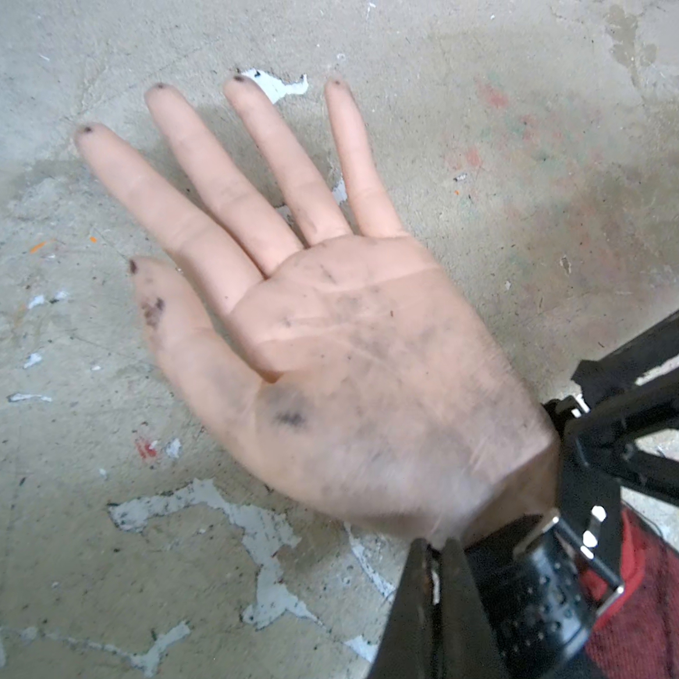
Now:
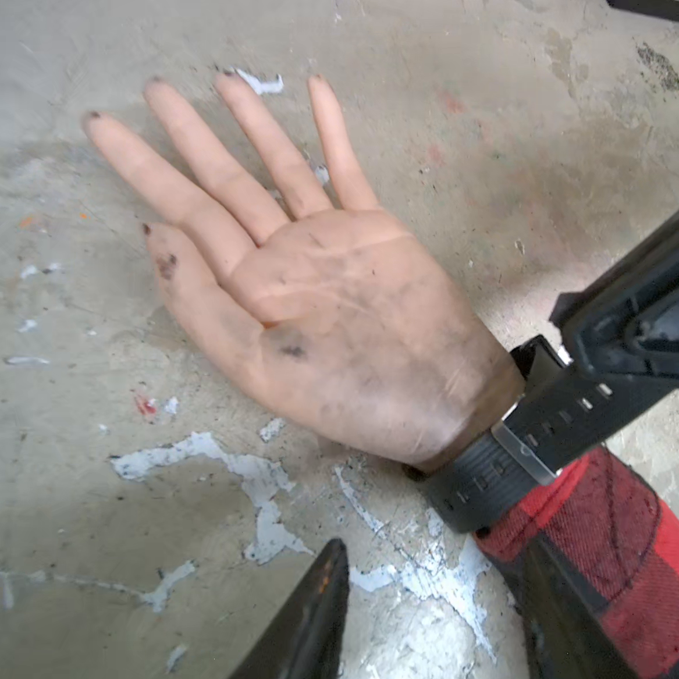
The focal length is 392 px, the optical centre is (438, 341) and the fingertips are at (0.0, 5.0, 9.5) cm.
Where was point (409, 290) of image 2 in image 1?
[433, 336]
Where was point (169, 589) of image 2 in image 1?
[162, 652]
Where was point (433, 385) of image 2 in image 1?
[455, 458]
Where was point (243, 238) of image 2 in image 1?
[247, 269]
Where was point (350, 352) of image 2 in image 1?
[359, 418]
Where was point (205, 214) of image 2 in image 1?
[204, 243]
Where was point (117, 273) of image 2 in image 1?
[125, 302]
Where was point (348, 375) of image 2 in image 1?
[355, 448]
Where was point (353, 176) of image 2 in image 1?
[373, 196]
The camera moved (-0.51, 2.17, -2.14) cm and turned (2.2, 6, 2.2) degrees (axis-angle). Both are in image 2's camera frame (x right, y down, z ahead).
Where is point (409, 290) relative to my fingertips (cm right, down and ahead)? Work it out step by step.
Match in image 1: (433, 336)
Lens distortion: small
With the camera's turn undone = (433, 336) rotated by (-2.2, -6, -2.2) degrees = (392, 352)
Disparity in y = 352 - 290 = 62 px
Pixels from centre = 352 - 341 = 11 px
Depth = (focal length * move down - pixels from centre * move ahead) / disparity = (392 * 2.17 - 11 * (-2.14)) / 62 = (850.64 - (-23.54)) / 62 = 874.18 / 62 = 14.1 cm
Right of the camera = (x - centre x) * depth / focal length = (409 - 438) * 14.1 / 392 = -1.0 cm
Down from the camera = (y - centre y) * depth / focal length = (290 - 341) * 14.1 / 392 = -1.8 cm
Offset = (right, down, depth) - fingertips = (-1.0, -1.8, 14.1) - (0.0, 5.0, 9.5) = (-1.0, -6.8, 4.6) cm
Would closing now pinch that exact spot? no
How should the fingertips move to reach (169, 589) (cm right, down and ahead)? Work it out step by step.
Match in image 1: (162, 652)
Lens distortion: small
With the camera's turn undone = (162, 652) rotated by (-2.2, -6, -2.2) degrees = (99, 719)
Disparity in y = 719 - 589 = 130 px
Pixels from centre = 719 - 341 = 378 px
Depth = (focal length * move down - pixels from centre * move ahead) / disparity = (392 * 2.17 - 378 * (-2.14)) / 130 = (850.64 - (-808.92)) / 130 = 1659.56 / 130 = 12.8 cm
Right of the camera ~ -8.8 cm
Down from the camera ~ 7.6 cm
Offset = (right, down, depth) - fingertips = (-8.8, 7.6, 12.8) - (0.0, 5.0, 9.5) = (-8.8, 2.6, 3.3) cm
Would closing now pinch that exact spot? no
